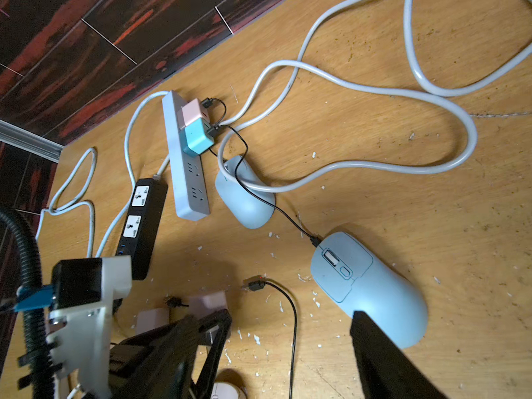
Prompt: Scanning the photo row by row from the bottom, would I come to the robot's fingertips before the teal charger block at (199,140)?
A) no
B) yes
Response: B) yes

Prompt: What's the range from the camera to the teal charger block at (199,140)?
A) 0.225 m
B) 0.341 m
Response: B) 0.341 m

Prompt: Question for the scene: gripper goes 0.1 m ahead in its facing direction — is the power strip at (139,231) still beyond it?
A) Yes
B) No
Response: A) Yes

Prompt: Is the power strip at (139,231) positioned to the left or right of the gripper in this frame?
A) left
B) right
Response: A) left

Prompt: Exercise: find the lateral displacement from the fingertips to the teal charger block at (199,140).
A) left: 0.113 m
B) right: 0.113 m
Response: A) left: 0.113 m

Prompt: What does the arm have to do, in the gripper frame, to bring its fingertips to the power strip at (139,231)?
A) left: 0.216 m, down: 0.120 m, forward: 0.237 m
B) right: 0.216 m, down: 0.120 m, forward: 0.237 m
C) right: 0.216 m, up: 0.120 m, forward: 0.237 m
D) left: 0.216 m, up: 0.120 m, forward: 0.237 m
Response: A) left: 0.216 m, down: 0.120 m, forward: 0.237 m

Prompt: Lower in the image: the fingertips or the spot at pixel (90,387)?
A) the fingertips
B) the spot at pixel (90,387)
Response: B) the spot at pixel (90,387)

